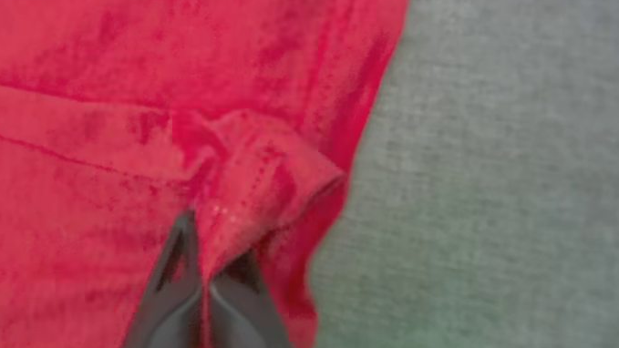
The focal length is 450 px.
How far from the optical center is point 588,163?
0.108 meters

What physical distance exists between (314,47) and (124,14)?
4.6cm

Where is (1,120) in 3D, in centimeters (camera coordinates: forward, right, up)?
(9.5, -7.4, 1.4)

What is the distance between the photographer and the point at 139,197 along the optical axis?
0.310 feet

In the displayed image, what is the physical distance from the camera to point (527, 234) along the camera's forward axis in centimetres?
10.4

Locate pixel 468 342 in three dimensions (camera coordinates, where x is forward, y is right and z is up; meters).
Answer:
(0.098, 0.032, -0.035)

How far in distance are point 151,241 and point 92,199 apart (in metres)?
0.017

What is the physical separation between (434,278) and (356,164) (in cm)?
2.8

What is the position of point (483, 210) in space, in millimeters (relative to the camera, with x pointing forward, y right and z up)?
(104, 35, -8)

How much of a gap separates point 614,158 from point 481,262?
0.036 m

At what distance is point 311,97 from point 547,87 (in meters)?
0.051

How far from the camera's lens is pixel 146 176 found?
9.5 cm

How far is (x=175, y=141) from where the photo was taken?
0.317ft

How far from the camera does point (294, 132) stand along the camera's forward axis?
3.85 inches

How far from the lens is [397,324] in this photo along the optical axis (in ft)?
0.319

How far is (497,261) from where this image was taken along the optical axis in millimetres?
102

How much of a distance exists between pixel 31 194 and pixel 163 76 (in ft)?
0.138

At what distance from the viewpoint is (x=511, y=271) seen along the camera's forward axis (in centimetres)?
10.2
